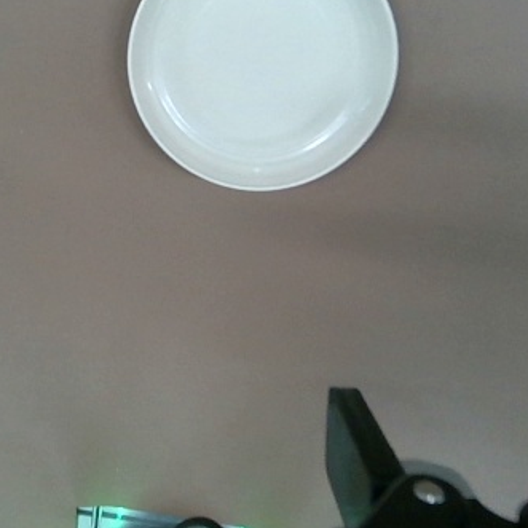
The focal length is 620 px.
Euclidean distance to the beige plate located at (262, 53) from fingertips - 35.0 cm
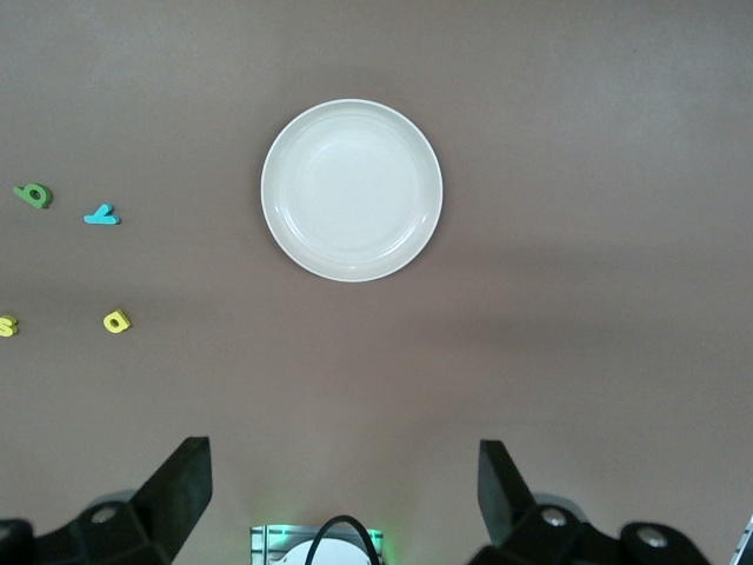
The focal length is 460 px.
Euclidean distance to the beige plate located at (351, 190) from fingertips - 39.0 cm
